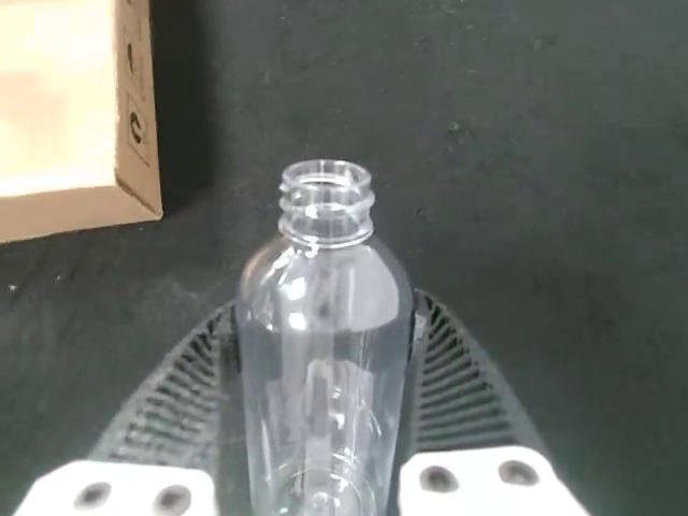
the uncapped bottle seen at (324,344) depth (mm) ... 112
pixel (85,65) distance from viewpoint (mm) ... 186
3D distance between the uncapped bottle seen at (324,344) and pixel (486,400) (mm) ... 37
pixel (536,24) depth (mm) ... 247
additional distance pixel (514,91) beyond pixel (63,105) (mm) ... 57
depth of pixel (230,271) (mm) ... 218
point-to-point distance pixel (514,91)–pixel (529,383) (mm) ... 137
